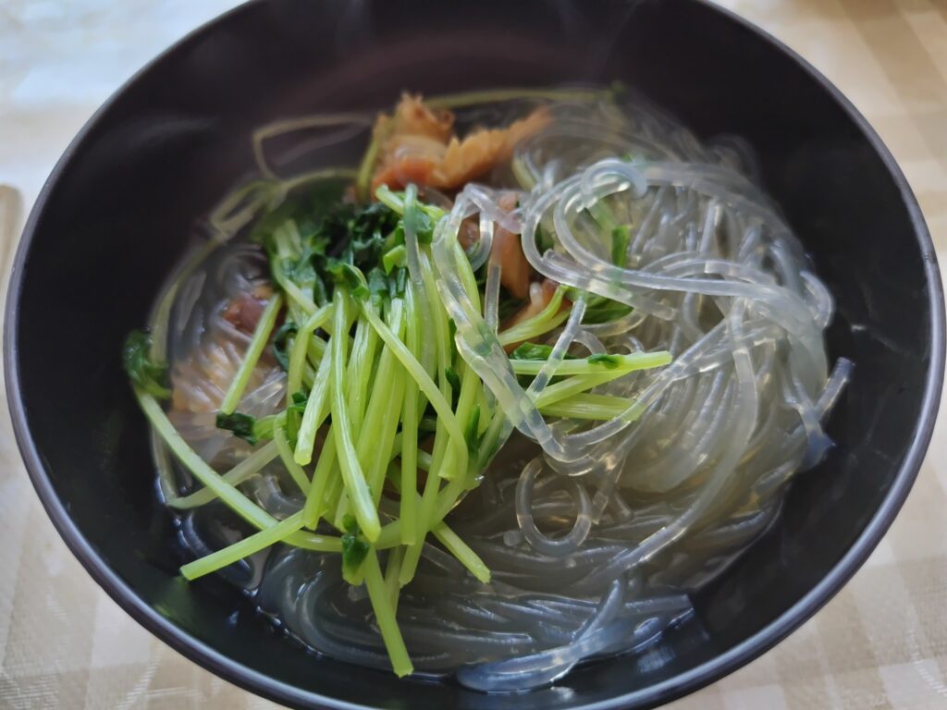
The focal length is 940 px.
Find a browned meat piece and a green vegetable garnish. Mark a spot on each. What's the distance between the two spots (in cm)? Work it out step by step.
Browned meat piece: at (440, 149), depth ≈ 20.8 cm
Green vegetable garnish: at (145, 365), depth ≈ 18.2 cm
Difference in the image plane ≈ 7.3 cm
Depth difference = 20.8 − 18.2 = 2.6 cm
Straight-line distance = √(difference in the image plane² + depth difference²) = √(7.3² + 2.6²) = 7.7 cm
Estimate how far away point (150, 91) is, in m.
0.185
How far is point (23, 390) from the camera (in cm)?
15.4
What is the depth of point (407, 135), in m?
0.210
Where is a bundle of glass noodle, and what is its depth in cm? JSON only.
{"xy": [497, 404], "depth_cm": 15.8}
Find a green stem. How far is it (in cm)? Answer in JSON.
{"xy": [345, 428], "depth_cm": 15.3}
